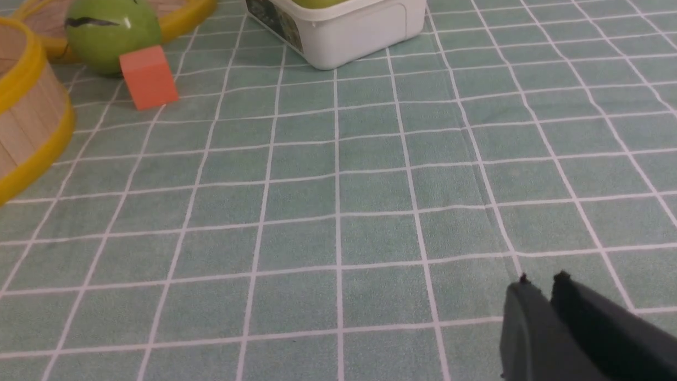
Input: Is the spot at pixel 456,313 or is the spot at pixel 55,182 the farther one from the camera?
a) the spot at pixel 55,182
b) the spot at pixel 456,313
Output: a) the spot at pixel 55,182
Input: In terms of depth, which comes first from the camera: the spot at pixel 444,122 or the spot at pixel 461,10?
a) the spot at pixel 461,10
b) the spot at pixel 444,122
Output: b) the spot at pixel 444,122
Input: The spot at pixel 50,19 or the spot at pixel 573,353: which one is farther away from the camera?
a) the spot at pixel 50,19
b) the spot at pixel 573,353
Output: a) the spot at pixel 50,19
